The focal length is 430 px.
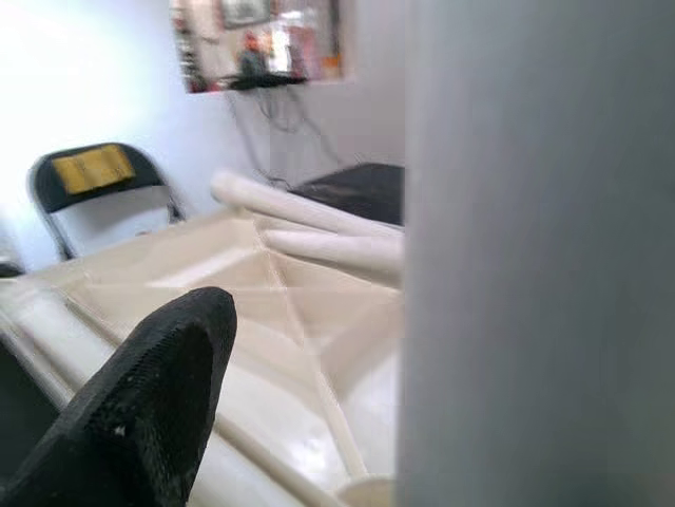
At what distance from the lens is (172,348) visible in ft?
0.242

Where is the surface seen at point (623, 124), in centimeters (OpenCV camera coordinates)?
(4.5, -2.0, 6.7)

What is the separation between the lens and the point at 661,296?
0.068m

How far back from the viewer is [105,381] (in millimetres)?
67

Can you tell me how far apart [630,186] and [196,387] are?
8.0cm

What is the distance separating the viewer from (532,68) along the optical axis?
0.077m

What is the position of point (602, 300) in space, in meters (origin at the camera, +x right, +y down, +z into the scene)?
(0.045, 0.009, 0.071)

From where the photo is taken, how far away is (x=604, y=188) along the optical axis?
67 millimetres

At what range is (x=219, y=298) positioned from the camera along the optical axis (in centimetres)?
9.4

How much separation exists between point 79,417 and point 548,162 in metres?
0.084

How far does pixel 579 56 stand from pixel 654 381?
57 millimetres

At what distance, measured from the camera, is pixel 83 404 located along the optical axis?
0.065 m

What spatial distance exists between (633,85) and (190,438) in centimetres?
9.4

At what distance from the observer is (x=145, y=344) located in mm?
73

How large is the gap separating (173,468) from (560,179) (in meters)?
0.078

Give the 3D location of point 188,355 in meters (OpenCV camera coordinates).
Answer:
(-0.027, 0.019, 0.077)

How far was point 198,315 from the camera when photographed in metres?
0.084
